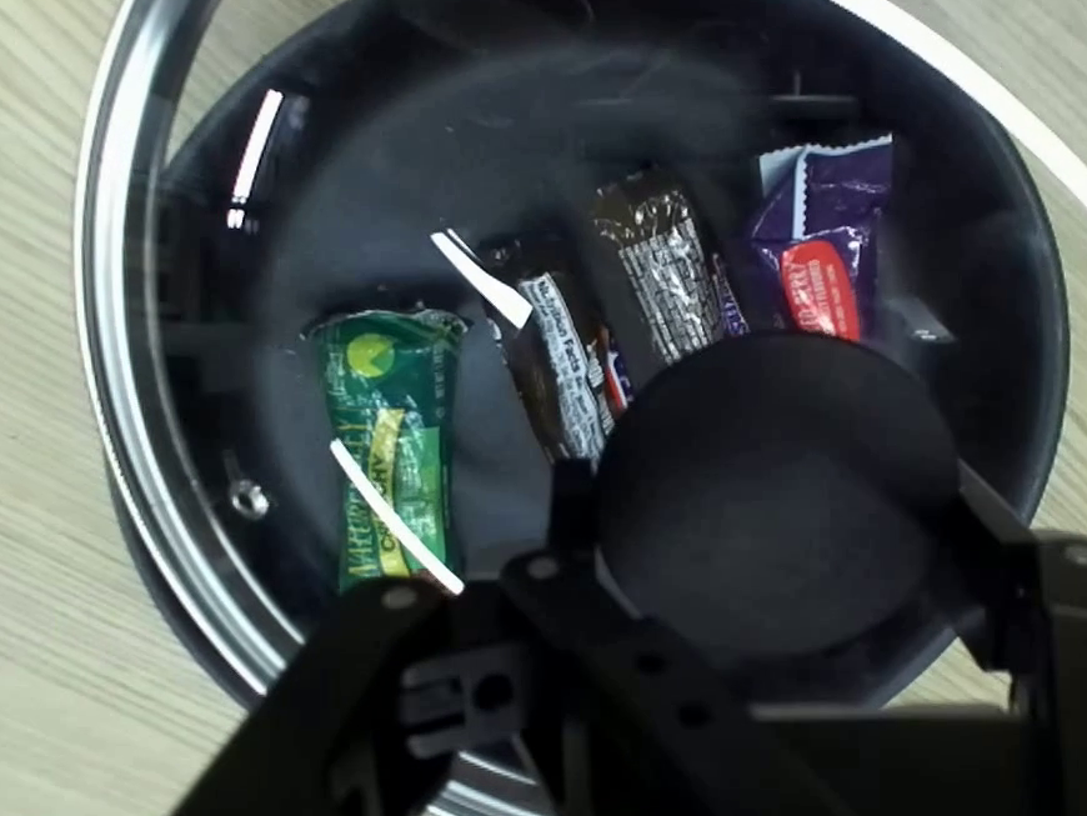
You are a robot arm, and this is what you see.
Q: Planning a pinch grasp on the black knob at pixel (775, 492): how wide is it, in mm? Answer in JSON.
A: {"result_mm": 56}
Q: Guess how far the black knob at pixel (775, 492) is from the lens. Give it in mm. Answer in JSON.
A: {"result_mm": 146}
